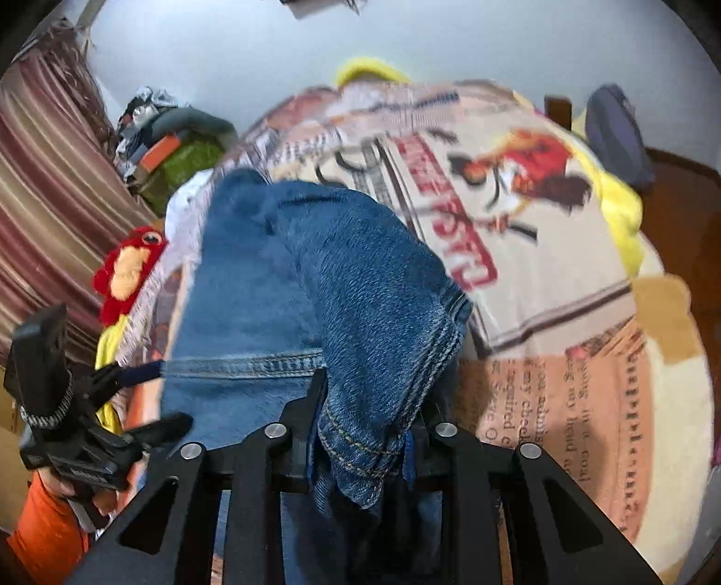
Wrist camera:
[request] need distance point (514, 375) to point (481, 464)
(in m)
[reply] 0.126 meters
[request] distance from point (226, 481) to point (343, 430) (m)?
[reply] 0.044 meters
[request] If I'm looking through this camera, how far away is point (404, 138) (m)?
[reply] 0.322 meters
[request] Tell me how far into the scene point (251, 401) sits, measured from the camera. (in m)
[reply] 0.136 meters
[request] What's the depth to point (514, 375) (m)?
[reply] 0.163 meters
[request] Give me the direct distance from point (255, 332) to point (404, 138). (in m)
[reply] 0.298 meters
